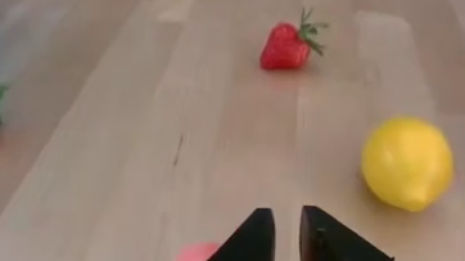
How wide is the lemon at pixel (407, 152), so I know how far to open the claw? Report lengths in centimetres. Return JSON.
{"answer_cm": 4.4}
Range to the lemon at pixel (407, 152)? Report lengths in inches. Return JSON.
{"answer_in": 7.7}
